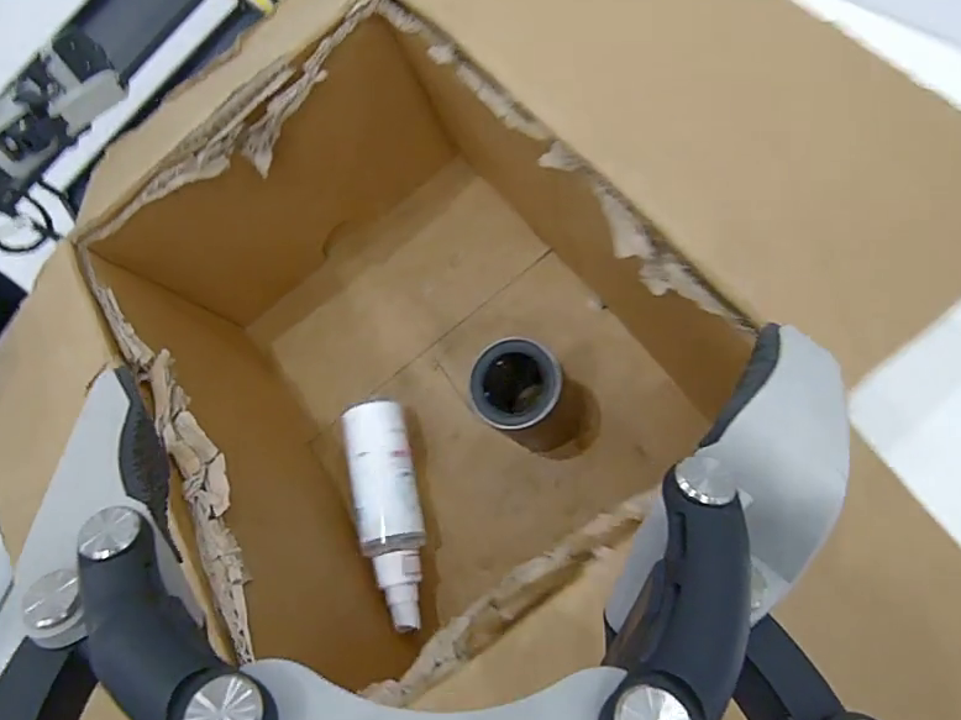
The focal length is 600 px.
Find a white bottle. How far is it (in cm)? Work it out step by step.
Pixel: (379, 478)
Edge pixels: (369, 402), (407, 632)
Size in the image = √((407 - 369)² + (632 - 402)²) = 233 px
Actual size ≈ 13.6 cm
Distance = focal length · actual size / size in the image = 600 · 13.6 / 233 = 35.0 cm
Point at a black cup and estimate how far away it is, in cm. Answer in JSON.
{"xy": [510, 387], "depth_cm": 34.1}
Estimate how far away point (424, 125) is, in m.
0.418
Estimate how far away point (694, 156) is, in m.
0.231
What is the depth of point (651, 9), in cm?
26.3
